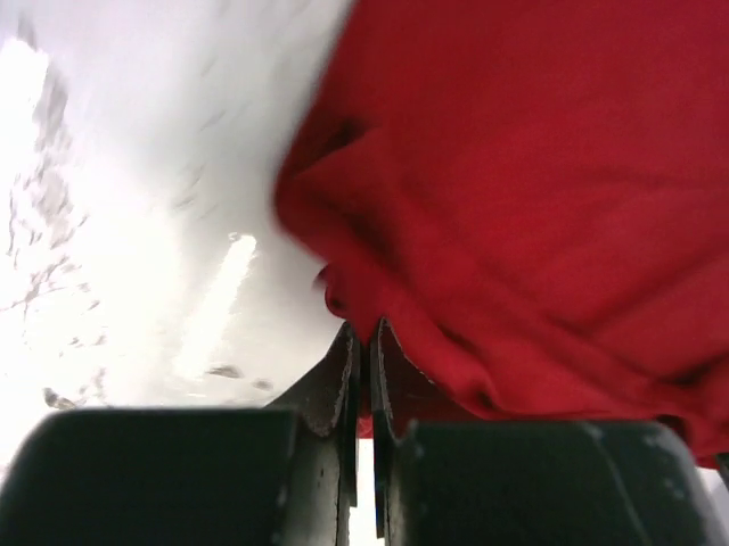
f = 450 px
Between the point at (x=160, y=137) and the point at (x=701, y=213), the one more in the foreground is the point at (x=160, y=137).
From the viewpoint of this photo, the point at (x=513, y=59) is 19.5 cm away.
Looking at the point at (x=705, y=405) and the point at (x=684, y=187), the camera sits closer to the point at (x=684, y=187).
The distance between the lens and the point at (x=58, y=148) is 14.1 cm.
